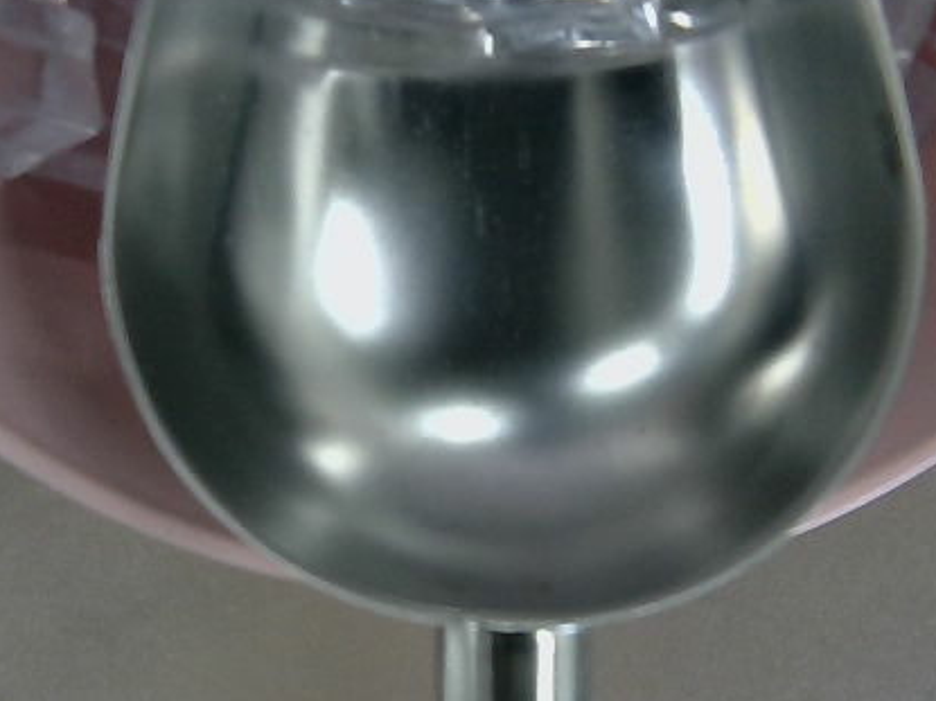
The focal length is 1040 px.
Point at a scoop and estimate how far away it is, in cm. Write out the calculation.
Pixel: (513, 334)
Edges: (113, 329), (912, 329)
Apparent size = 912 - 113 = 799 px
True size ≈ 10.8 cm
Distance from the camera = focal length · true size / apparent size = 1040 · 10.8 / 799 = 14.1 cm
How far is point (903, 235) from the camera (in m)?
0.149
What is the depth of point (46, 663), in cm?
24.5
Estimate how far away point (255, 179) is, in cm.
14.7
